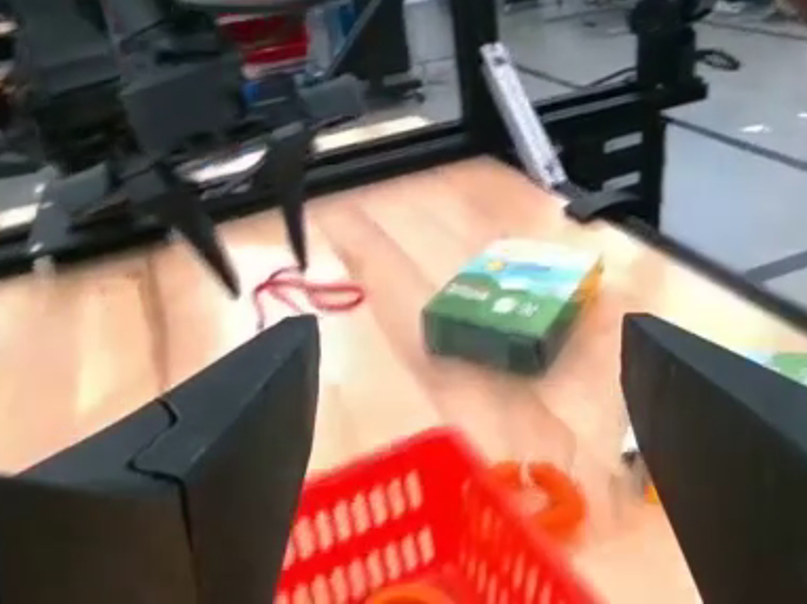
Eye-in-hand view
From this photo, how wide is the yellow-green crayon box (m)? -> 0.076 m
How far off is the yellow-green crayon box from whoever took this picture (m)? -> 0.373 m
